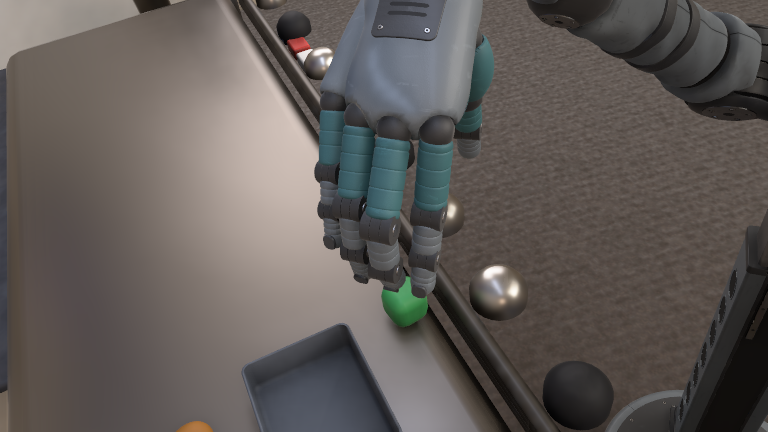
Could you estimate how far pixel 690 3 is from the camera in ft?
1.918

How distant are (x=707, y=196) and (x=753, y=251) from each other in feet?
4.560

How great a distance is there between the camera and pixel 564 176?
8.065 ft

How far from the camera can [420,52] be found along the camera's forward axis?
0.303 m

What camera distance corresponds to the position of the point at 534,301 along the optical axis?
2060 mm

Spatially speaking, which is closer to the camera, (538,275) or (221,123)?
(221,123)

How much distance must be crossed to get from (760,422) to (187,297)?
45.69 inches

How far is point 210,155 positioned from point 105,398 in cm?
41.8

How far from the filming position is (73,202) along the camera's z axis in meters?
0.952

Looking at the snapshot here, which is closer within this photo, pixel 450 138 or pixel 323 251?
pixel 450 138

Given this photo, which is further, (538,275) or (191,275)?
(538,275)

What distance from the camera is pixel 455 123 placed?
308mm

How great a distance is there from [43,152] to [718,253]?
1.990m

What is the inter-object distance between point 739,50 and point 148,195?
77.8 centimetres

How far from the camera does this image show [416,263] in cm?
33.4

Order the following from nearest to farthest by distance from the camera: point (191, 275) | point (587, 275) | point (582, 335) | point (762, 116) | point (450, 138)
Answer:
point (450, 138) → point (762, 116) → point (191, 275) → point (582, 335) → point (587, 275)

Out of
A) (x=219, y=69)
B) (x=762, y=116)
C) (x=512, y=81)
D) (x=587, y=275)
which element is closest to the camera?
(x=762, y=116)

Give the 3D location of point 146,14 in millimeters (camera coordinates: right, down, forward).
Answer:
(-518, -439, 1385)

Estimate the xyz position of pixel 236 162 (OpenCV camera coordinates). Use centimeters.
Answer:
(-22.6, -8.2, 97.3)

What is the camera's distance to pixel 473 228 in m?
2.323

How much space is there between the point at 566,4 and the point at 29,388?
69.4 cm

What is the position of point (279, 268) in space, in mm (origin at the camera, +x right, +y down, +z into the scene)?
(-133, 67, 806)

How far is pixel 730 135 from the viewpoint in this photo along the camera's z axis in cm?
250.8
